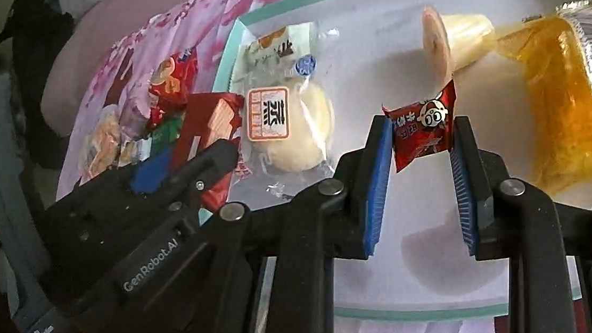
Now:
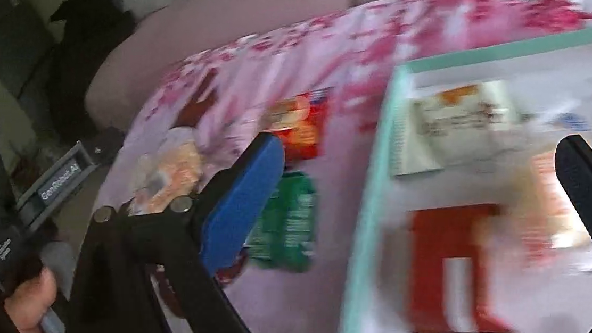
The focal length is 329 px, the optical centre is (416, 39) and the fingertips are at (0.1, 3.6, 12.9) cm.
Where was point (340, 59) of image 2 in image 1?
[213, 23]
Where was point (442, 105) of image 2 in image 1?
[261, 48]
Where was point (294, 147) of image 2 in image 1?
[166, 97]
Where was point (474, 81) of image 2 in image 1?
[287, 25]
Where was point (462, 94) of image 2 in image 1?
[275, 37]
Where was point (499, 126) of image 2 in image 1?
[290, 60]
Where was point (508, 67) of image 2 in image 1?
[319, 11]
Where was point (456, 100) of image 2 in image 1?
[270, 43]
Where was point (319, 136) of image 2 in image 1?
[186, 88]
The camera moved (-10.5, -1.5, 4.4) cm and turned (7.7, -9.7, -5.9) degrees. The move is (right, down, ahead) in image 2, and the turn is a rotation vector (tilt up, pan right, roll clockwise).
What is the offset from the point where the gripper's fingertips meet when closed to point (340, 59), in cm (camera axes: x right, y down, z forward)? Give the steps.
In image 1: (213, 23)
Lens distortion: too large to triangulate
Estimated depth ≈ 33.6 cm
Right of the camera = (x - centre x) * depth / focal length = (340 - 416) * 33.6 / 329 = -7.8 cm
Down from the camera = (y - centre y) * depth / focal length = (59 - 39) * 33.6 / 329 = 2.0 cm
From the fingertips = (right, down, depth) - fingertips = (-7.8, 2.0, 33.6) - (0.1, 3.6, 12.9) = (-7.9, -1.6, 20.7) cm
Between the fingers? no
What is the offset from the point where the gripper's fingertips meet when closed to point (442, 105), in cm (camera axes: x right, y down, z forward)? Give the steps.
In image 1: (261, 48)
Lens distortion: too large to triangulate
Estimated depth ≈ 22.3 cm
Right of the camera = (x - centre x) * depth / focal length = (442 - 416) * 22.3 / 329 = 1.8 cm
Down from the camera = (y - centre y) * depth / focal length = (105 - 39) * 22.3 / 329 = 4.5 cm
From the fingertips = (right, down, depth) - fingertips = (1.8, 4.5, 22.3) - (0.1, 3.6, 12.9) = (1.7, 0.9, 9.4) cm
Between the fingers? no
